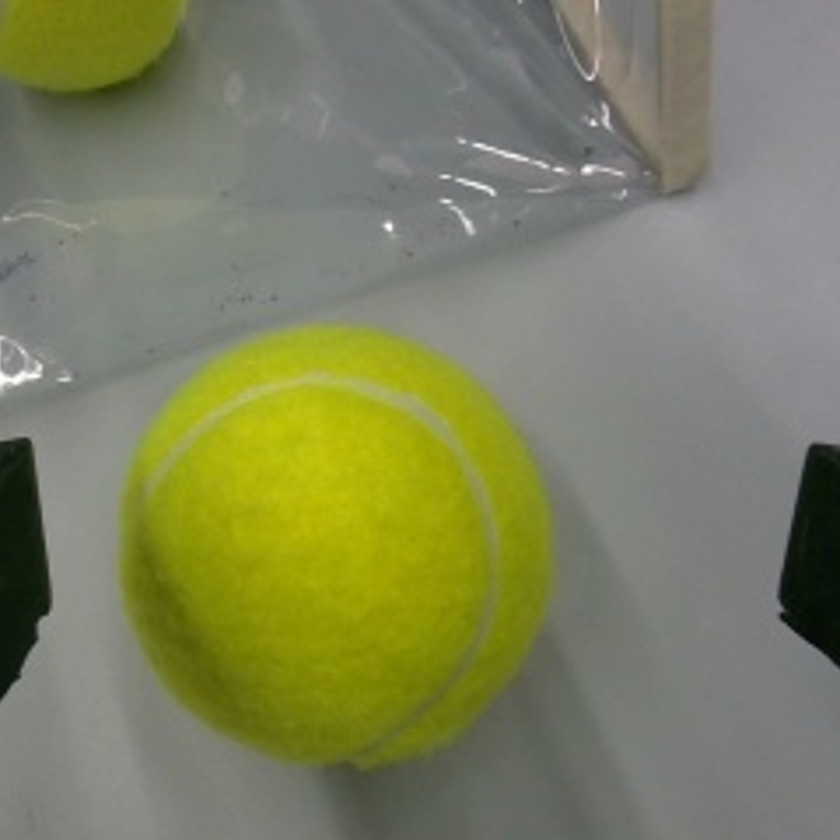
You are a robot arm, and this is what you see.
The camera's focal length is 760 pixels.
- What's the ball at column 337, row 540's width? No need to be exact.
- 6cm
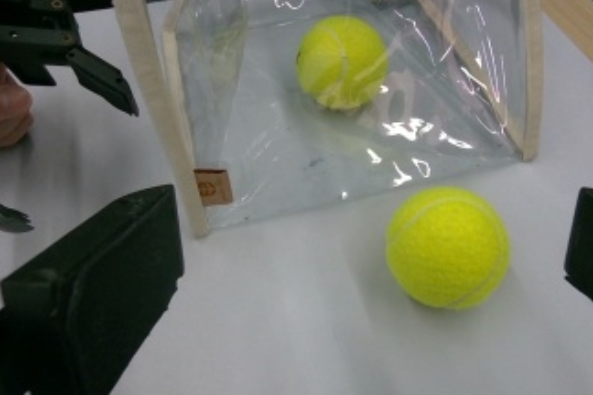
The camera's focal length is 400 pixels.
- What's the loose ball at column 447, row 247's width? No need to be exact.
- 6cm
